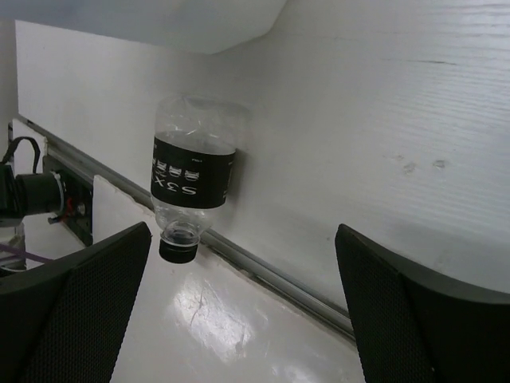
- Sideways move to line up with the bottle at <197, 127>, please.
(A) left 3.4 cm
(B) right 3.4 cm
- A
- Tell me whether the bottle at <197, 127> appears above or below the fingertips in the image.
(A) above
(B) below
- A
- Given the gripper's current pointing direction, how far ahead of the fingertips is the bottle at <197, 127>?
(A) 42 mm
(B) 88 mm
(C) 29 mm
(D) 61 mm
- B
